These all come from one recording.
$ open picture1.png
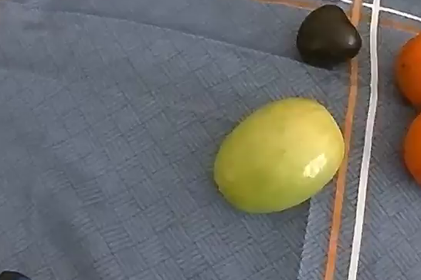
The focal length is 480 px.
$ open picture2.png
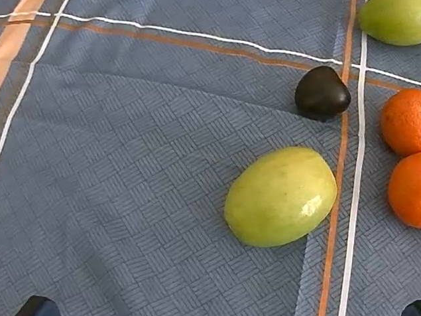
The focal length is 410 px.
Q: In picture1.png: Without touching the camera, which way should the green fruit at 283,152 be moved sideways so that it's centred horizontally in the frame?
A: left
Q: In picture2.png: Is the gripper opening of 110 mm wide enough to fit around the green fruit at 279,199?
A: yep
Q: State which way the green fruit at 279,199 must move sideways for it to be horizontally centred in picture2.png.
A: left
